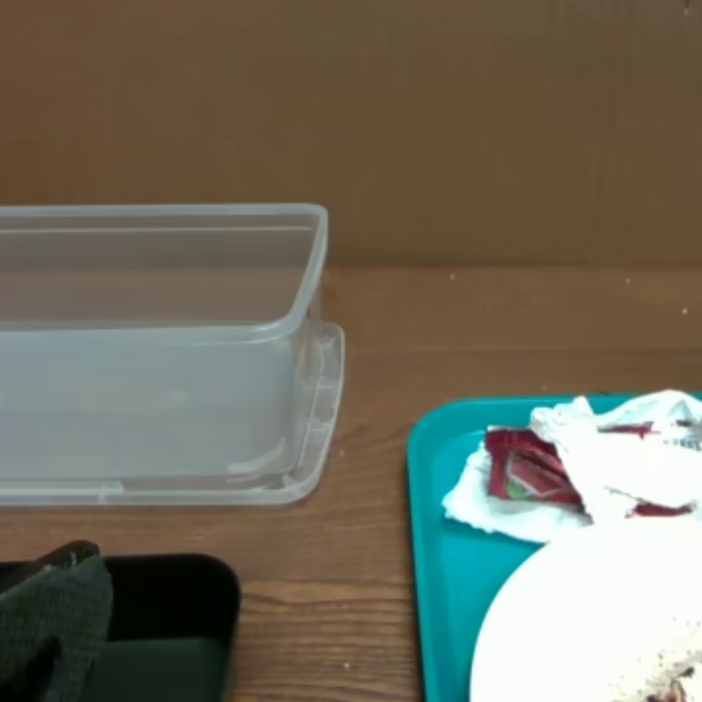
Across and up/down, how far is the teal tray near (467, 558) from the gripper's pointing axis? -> Right: 3 centimeters, down: 15 centimeters.
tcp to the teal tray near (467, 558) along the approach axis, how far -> Approximately 16 centimeters.
